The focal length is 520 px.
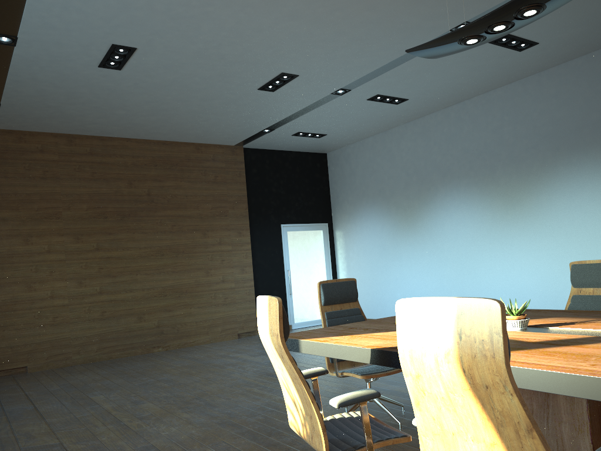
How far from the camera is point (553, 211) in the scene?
7261 millimetres

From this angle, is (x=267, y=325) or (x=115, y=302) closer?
(x=267, y=325)

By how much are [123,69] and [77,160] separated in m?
2.97

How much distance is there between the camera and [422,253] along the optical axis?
9.30 metres

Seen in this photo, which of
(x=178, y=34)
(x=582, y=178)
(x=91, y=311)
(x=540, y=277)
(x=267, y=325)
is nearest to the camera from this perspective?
(x=267, y=325)

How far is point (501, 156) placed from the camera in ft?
25.9

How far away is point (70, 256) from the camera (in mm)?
8310

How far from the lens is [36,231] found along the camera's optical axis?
317 inches

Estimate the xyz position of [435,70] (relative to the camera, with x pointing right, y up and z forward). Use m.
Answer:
(1.80, 2.38, 6.91)

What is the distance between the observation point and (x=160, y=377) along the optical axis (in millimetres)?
6625

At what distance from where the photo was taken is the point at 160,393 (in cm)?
567

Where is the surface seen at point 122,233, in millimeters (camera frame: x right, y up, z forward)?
(-3012, 272, 8791)

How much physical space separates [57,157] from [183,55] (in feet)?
12.0

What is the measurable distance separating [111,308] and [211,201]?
2.64 metres

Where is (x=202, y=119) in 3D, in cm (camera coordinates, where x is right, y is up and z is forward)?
(-156, 206, 825)

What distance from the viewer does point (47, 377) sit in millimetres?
7318

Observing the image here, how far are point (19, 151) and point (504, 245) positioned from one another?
7579mm

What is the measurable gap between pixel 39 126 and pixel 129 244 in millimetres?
2276

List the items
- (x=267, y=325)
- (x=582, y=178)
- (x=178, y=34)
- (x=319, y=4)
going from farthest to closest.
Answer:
(x=582, y=178), (x=178, y=34), (x=319, y=4), (x=267, y=325)

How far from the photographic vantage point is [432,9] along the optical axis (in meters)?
5.20

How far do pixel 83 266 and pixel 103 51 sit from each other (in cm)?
398

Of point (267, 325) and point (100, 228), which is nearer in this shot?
point (267, 325)

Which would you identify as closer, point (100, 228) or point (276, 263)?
point (100, 228)
